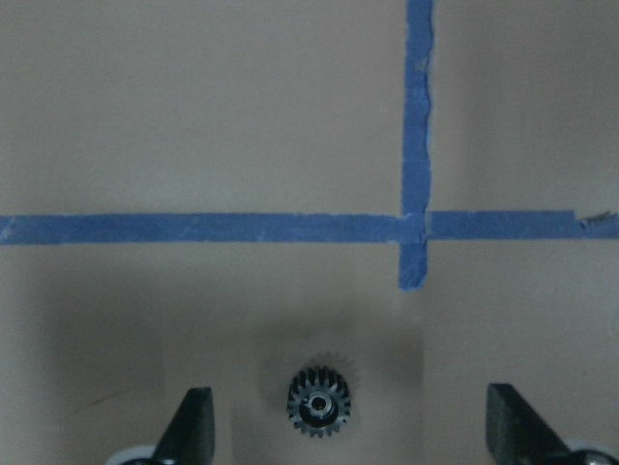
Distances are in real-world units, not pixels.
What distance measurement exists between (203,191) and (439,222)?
0.081 meters

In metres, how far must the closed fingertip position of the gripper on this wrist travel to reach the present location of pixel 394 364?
0.020

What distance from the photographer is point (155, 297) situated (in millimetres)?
157

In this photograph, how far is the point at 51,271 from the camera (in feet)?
0.509

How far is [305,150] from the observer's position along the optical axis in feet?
0.491

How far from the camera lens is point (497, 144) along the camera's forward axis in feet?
0.491

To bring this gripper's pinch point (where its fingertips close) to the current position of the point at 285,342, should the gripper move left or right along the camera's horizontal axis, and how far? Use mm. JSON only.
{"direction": "left", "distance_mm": 22}

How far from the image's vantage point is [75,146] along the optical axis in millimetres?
149

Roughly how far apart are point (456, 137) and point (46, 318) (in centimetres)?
15.4

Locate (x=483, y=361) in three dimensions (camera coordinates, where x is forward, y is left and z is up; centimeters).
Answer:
(16.1, -6.1, -4.6)

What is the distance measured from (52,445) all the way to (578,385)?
194 millimetres

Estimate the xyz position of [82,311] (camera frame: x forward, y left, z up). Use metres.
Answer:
(0.157, 0.080, -0.027)

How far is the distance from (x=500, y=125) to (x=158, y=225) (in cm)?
12.0

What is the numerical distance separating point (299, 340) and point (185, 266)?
0.048 metres

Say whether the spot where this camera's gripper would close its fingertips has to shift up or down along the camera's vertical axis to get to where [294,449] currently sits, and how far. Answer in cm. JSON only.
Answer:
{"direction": "down", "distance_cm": 2.1}

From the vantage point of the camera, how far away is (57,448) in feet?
0.541

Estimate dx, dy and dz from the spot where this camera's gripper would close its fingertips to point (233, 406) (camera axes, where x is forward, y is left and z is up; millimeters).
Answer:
(2, 41, -5)

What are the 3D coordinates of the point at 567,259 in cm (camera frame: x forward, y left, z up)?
(15.5, -8.8, -0.9)

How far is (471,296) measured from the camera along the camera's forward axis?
0.515ft

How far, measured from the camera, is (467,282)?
0.513ft

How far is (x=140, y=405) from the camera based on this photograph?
0.533 ft
